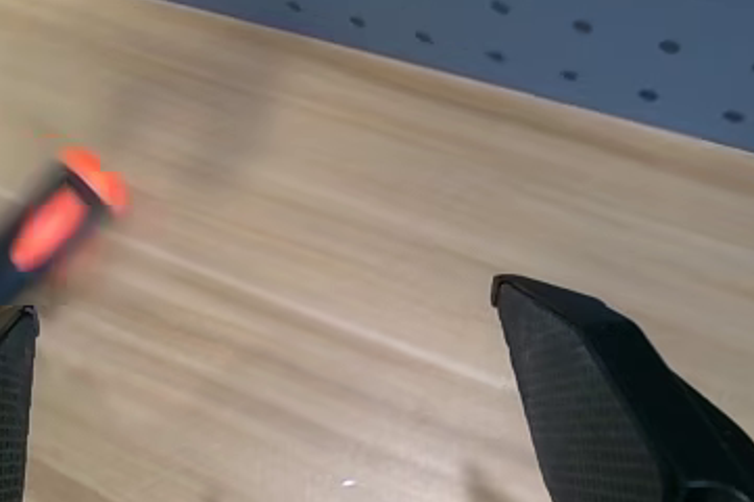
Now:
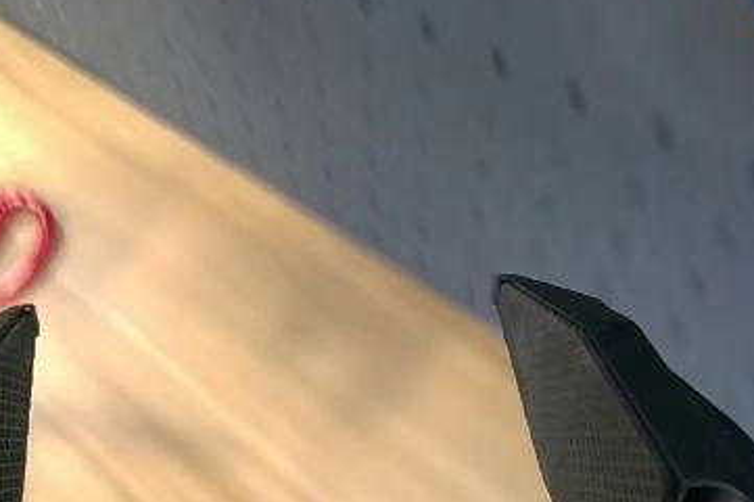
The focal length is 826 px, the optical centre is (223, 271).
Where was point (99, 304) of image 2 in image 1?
out of view
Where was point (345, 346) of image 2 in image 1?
[182, 109]
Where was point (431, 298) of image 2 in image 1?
[258, 29]
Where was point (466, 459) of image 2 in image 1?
[337, 180]
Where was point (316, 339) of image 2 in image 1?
[149, 113]
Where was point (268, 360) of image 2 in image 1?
[104, 151]
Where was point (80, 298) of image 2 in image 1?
out of view
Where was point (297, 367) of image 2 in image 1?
[137, 147]
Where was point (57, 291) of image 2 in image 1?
out of view
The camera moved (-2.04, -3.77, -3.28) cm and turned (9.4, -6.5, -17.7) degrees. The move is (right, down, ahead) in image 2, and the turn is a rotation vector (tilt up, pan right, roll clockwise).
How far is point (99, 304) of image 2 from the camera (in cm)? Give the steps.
In image 1: out of view, so can't triangulate
Depth by eye ~ 37.4 cm
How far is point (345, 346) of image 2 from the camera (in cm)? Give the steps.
In image 1: (182, 109)
Lens distortion: small
Corrected for the turn = (182, 109) rotated by (-9.4, 6.5, 17.7) degrees = (304, 254)
Parallax in y = 254 - 346 = -92 px
Pixels from centre = 254 - 271 = -17 px
Depth = (focal length * move down - pixels from centre * move ahead) / parallax = (826 * (-3.77) - (-17) * (-3.28)) / (-92) = (-3114.02 - 55.76) / (-92) = -3169.78 / (-92) = 34.5 cm
